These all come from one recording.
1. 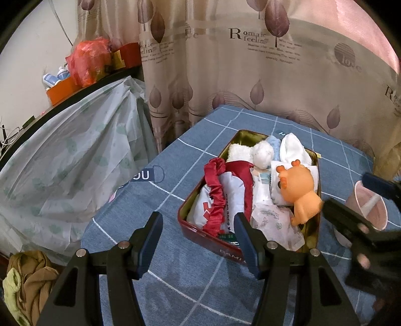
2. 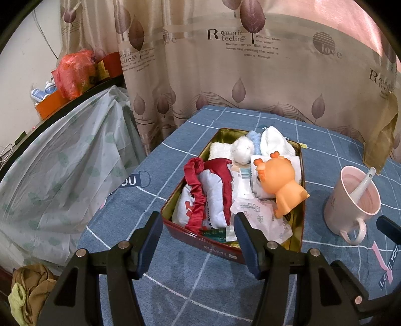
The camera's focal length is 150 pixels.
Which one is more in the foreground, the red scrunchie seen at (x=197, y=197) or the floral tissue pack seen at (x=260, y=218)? floral tissue pack
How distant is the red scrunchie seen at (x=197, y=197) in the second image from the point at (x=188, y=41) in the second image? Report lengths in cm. 50.4
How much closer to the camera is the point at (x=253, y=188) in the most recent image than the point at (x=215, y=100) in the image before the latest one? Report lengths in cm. 34.9
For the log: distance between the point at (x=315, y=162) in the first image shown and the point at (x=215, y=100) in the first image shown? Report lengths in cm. 44.1
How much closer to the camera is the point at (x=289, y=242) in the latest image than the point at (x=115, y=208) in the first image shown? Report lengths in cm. 6.7
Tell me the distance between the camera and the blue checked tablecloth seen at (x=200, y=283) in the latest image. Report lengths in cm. 15.5
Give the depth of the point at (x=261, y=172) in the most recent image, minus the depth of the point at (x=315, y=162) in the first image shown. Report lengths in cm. -6.0
